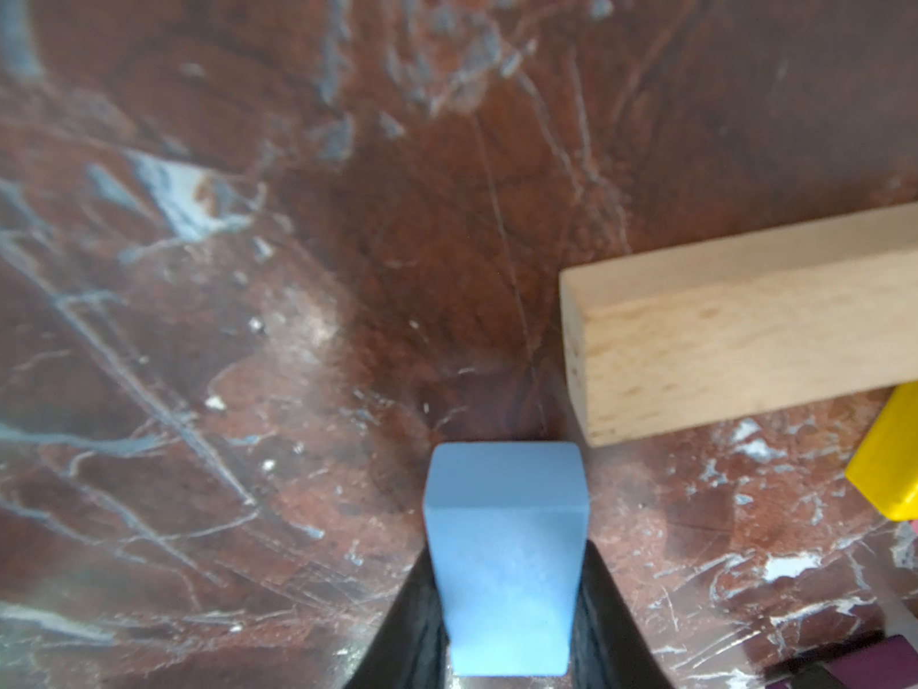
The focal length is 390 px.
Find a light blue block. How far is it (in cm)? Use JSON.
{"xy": [506, 494], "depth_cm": 6.8}
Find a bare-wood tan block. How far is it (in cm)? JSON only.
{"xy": [762, 321], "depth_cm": 5.4}
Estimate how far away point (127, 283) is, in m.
0.06
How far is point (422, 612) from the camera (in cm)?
7.1
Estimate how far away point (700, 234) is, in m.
0.06
